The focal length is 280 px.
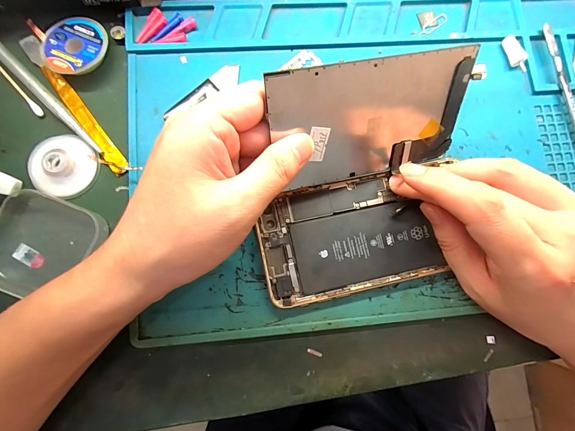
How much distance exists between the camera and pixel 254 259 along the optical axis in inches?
7.65

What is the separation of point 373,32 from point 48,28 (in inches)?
9.32

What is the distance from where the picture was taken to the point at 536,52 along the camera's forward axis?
227mm

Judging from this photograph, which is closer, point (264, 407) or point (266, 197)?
point (266, 197)

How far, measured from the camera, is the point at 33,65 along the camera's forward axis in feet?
0.657

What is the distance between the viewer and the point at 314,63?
0.216 m

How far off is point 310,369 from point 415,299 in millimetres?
86

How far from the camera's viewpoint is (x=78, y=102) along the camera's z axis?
0.660ft

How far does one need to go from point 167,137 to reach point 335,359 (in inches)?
6.64

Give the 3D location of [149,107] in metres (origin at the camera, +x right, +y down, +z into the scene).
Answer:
(-0.099, -0.077, 0.203)

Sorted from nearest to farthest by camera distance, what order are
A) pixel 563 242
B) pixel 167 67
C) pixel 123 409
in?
pixel 563 242 < pixel 123 409 < pixel 167 67

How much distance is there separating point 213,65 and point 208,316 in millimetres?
179

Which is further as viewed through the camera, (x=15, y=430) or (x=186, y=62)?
(x=186, y=62)

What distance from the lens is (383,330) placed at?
0.195 m

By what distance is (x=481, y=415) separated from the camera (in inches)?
16.55

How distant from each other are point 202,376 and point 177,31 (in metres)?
0.243

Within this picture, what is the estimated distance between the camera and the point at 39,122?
0.198 metres

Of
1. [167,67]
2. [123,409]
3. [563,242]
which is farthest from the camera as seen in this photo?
[167,67]

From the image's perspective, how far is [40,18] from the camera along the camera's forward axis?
19.7 cm

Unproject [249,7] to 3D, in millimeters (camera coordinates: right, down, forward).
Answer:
(-29, -159, 215)

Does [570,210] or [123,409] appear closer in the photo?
[570,210]

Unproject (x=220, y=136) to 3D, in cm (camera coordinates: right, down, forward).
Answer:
(-3.2, -3.7, 13.3)

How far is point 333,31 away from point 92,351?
26.2 centimetres
